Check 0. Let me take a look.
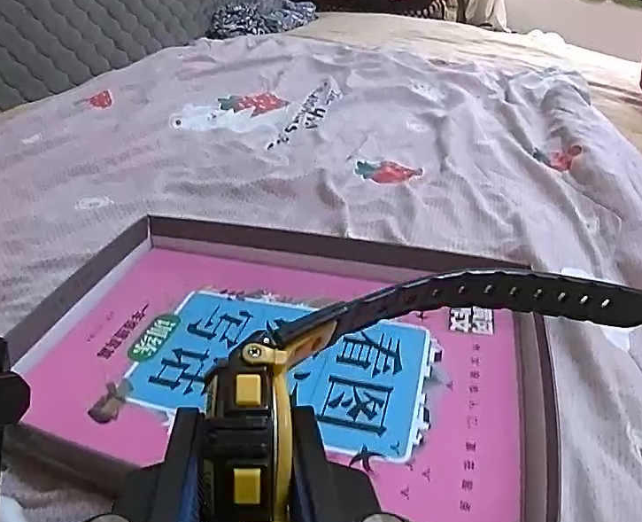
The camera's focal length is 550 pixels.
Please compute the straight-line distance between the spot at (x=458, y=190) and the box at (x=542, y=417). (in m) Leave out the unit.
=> 0.325
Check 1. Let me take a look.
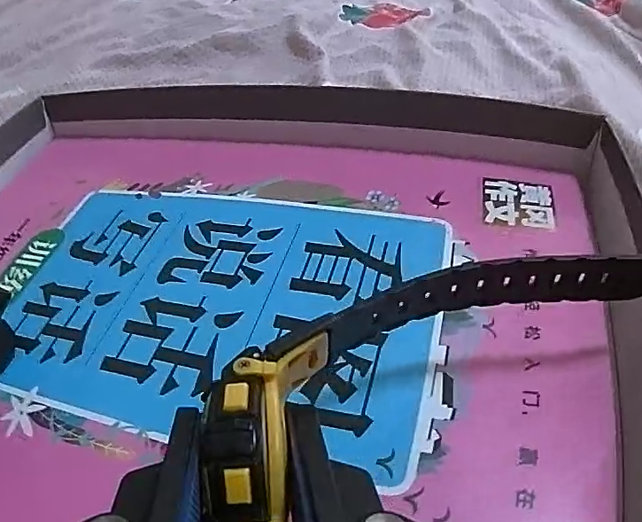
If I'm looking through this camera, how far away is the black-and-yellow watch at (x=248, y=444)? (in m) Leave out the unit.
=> 0.095
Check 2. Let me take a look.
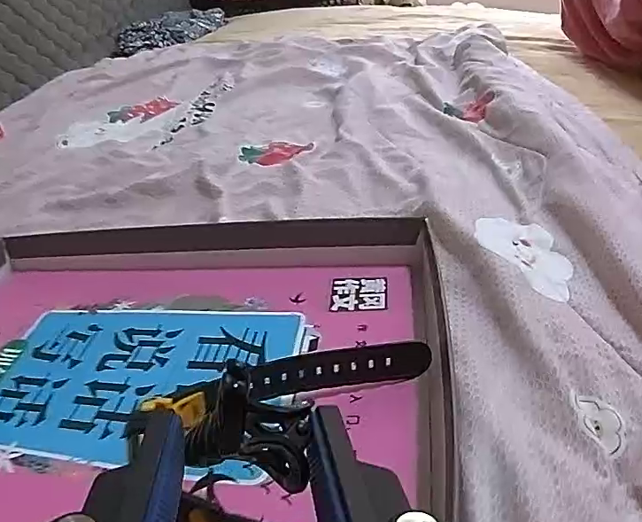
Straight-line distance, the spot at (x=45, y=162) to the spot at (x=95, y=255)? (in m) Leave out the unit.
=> 0.291
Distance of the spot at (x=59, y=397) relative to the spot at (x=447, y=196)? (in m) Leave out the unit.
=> 0.298
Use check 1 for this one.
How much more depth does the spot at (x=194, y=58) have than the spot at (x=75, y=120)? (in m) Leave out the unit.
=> 0.084
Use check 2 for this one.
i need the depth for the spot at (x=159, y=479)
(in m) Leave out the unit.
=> 0.085
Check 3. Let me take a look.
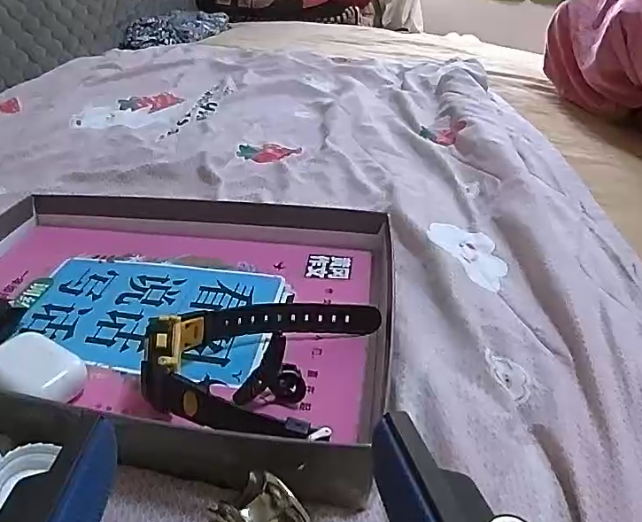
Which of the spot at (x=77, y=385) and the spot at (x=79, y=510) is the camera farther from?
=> spot at (x=77, y=385)
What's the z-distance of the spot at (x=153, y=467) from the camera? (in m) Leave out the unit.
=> 0.222
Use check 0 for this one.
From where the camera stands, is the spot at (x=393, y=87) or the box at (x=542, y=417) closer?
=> box at (x=542, y=417)
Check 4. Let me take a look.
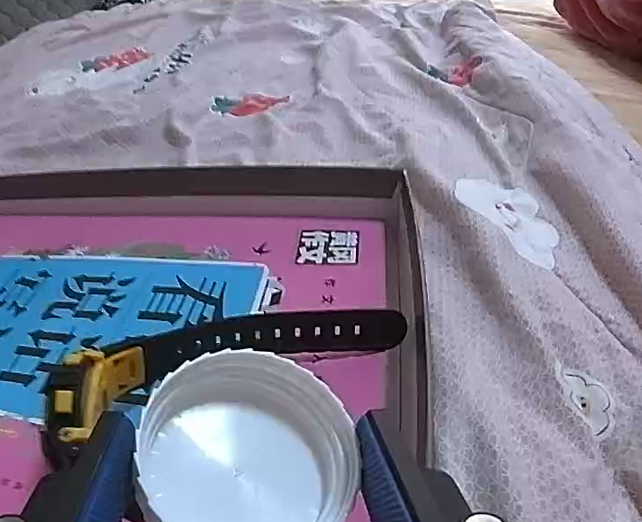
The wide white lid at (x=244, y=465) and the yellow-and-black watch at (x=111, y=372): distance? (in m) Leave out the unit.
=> 0.077
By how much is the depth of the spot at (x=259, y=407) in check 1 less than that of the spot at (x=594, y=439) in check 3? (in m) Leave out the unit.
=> 0.153
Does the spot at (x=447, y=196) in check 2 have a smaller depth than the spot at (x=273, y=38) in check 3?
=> Yes
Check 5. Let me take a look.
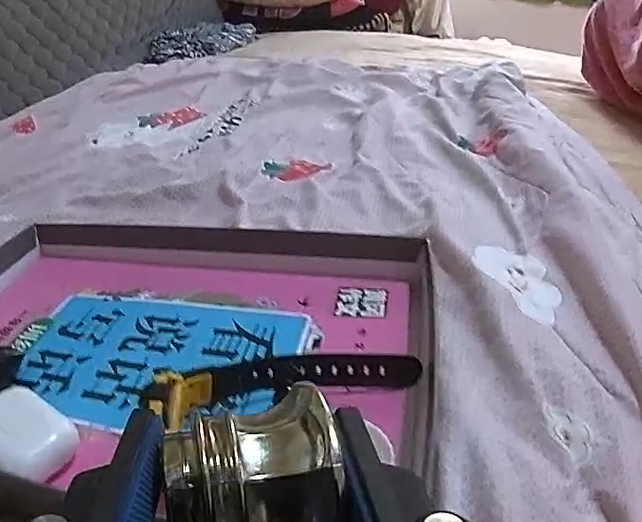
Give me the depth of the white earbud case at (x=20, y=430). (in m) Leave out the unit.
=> 0.205
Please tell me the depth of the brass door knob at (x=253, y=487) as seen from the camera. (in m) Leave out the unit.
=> 0.094
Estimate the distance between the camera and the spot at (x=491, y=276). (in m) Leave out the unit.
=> 0.343
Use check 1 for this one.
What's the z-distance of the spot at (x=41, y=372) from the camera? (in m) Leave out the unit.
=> 0.166
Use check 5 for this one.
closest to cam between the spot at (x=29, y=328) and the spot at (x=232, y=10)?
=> spot at (x=29, y=328)
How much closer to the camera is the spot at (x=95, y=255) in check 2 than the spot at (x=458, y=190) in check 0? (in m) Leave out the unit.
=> 0.196
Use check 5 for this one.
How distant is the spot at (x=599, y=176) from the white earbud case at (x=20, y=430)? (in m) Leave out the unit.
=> 0.600
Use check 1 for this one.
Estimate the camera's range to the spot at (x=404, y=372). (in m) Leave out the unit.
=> 0.160
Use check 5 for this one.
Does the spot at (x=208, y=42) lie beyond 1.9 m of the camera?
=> No
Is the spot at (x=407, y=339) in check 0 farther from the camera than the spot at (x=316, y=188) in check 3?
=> No
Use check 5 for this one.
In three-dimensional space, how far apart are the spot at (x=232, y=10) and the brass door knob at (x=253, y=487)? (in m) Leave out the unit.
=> 2.041
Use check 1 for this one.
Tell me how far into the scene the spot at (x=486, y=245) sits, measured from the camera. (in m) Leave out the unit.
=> 0.200
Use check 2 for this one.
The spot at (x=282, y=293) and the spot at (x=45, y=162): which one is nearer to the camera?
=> spot at (x=282, y=293)
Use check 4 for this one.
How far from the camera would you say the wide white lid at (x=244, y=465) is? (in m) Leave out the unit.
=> 0.112
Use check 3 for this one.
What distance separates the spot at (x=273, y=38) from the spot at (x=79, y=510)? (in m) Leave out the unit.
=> 1.525
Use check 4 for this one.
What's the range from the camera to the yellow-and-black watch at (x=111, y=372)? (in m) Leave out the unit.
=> 0.167
